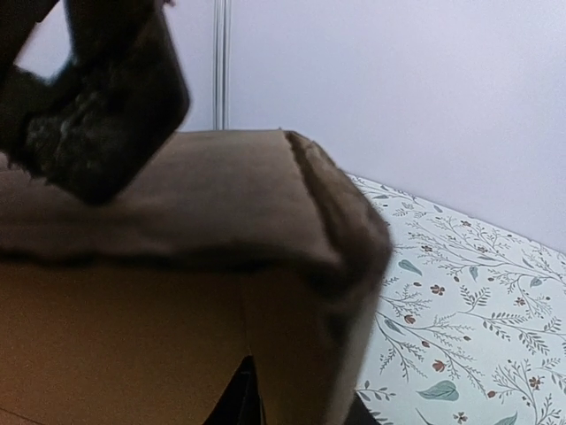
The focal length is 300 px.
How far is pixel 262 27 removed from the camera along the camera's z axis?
617 mm

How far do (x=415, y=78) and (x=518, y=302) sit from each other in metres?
0.377

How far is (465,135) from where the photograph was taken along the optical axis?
1.363ft

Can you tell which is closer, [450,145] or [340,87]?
[450,145]

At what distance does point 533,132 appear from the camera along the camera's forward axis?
33.5 centimetres

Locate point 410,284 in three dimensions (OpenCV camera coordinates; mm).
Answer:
(132, 77, 291)

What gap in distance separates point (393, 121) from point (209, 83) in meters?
0.501

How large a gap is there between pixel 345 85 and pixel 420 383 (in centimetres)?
50.8

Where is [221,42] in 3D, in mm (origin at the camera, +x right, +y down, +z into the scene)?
(-165, -441, 699)

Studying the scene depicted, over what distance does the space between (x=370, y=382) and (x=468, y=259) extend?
22.8 centimetres

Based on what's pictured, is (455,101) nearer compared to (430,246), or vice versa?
(430,246)

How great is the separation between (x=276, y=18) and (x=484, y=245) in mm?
609

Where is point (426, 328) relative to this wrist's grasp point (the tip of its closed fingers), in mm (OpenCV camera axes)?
(126, 52, 142)

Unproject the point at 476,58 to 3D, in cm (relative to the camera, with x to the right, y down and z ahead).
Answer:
(29.7, -23.5, 36.1)

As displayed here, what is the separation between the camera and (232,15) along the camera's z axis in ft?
2.182

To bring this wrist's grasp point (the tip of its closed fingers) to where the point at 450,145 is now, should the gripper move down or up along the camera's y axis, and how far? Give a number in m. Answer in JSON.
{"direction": "up", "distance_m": 0.160}

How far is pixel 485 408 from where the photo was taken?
0.156 metres

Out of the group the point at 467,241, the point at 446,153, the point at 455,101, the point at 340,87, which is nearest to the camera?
the point at 467,241

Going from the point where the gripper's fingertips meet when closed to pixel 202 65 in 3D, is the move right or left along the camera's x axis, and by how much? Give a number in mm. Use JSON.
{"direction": "left", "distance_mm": 213}

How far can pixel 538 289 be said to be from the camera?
0.269 metres

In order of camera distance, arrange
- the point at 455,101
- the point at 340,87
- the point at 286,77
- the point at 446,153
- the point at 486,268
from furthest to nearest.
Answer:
the point at 286,77 → the point at 340,87 → the point at 446,153 → the point at 455,101 → the point at 486,268

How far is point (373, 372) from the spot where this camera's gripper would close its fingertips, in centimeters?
14.2

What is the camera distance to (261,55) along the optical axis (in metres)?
0.645

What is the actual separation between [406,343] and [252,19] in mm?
724

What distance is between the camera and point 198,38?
66.2 cm

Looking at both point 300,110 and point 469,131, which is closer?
point 469,131

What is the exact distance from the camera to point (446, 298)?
0.883 feet
